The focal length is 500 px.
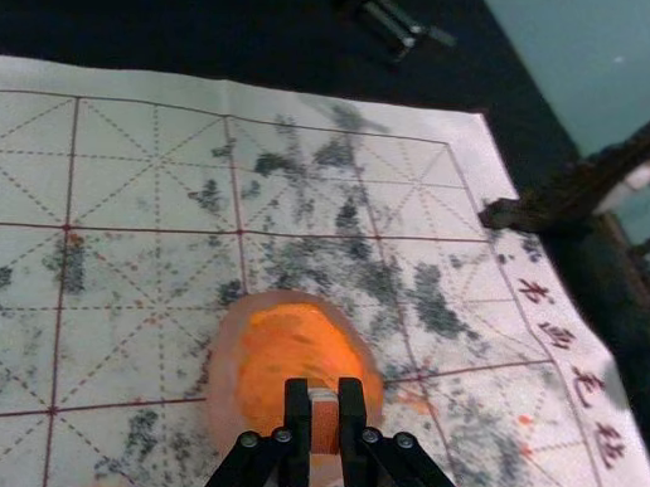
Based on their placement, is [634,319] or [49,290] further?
[634,319]

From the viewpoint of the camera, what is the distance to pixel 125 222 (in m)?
0.282

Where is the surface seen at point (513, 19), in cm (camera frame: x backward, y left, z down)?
(-57.9, -21.8, -26.1)

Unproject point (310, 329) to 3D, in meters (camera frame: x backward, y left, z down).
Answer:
(-0.274, 0.008, 0.047)

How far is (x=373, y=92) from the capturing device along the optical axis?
17.11 inches

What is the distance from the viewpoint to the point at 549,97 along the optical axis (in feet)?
1.746

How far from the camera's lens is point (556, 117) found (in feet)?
1.703

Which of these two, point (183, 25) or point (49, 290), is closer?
point (49, 290)

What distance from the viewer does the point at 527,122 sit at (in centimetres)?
49.4

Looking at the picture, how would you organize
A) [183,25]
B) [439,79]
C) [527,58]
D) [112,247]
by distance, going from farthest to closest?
1. [527,58]
2. [439,79]
3. [183,25]
4. [112,247]

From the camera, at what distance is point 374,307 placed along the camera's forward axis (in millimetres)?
315

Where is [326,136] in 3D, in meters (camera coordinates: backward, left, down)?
(-0.384, -0.001, -0.083)

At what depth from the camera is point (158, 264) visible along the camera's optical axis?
27.6 centimetres

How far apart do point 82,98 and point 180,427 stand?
22.0 centimetres

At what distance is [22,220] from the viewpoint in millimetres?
260

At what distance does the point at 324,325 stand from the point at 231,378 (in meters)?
0.061

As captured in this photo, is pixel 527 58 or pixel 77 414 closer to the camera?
pixel 77 414

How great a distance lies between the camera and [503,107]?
0.496 m

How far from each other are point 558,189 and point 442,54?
0.216 metres

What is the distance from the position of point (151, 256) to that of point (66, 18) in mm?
208

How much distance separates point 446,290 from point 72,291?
0.233 m

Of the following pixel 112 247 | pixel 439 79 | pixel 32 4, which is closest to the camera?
pixel 112 247

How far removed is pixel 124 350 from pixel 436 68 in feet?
1.303
